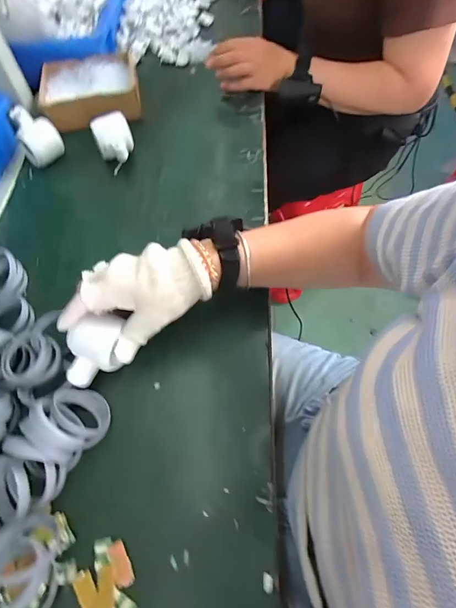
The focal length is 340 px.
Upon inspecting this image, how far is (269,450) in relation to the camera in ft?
1.111

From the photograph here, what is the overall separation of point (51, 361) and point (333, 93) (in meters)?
0.644

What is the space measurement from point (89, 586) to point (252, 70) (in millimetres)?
741

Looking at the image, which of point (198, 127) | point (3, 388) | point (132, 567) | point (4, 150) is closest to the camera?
point (132, 567)

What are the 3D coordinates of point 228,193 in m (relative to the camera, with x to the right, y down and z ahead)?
(-0.004, -0.169, 0.528)

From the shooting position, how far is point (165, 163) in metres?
0.579

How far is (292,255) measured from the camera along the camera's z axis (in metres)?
0.369

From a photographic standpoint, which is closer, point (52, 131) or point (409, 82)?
point (52, 131)

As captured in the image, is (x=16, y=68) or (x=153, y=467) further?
(x=16, y=68)

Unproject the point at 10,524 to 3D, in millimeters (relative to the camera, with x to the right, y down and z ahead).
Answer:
(-203, 205, 297)

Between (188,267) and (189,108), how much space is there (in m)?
0.450

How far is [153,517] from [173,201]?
0.425 metres

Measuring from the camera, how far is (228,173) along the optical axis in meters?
0.548

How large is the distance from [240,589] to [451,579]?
0.579ft

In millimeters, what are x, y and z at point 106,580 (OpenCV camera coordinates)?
(-108, 241, 284)

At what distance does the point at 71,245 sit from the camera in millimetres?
512

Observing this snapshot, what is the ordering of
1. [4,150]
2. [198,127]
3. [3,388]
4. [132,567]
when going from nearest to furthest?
[132,567], [3,388], [4,150], [198,127]

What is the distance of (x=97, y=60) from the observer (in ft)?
2.069

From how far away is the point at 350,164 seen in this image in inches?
33.82

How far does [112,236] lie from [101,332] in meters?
0.222

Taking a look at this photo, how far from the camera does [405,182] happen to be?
3.497 feet

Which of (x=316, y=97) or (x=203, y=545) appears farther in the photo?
(x=316, y=97)

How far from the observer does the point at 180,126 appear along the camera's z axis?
0.621 meters
